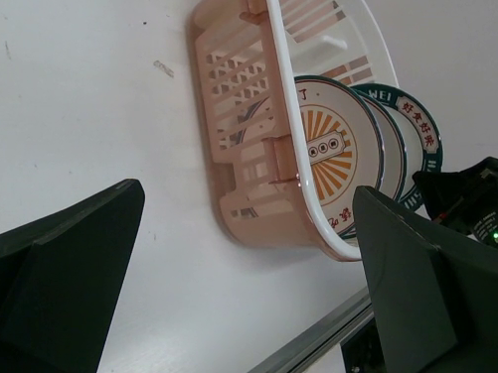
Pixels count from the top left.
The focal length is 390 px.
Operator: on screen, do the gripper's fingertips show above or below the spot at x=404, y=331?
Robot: above
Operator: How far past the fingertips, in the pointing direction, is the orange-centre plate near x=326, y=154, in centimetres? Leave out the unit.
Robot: 20.3
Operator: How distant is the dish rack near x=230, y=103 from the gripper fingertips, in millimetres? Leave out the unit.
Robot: 323
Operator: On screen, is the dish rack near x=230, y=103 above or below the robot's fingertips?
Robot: above
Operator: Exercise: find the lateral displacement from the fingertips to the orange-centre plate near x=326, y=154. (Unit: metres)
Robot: 0.080 right
